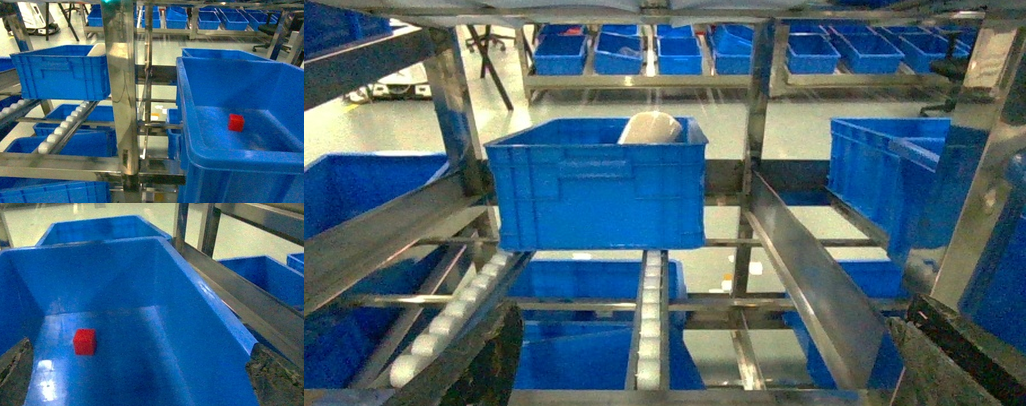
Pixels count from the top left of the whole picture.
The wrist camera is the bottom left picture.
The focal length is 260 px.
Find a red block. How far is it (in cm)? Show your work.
Location: (84, 342)
Edges: (84, 328), (84, 355)
Size in pixels = 355 - 328 = 27 px
Actual size ≈ 4.9 cm
Distance = focal length * actual size / size in pixels = 260 * 4.9 / 27 = 47.2 cm
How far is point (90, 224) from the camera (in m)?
0.97
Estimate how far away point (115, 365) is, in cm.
46.0
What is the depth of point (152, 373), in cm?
43.5
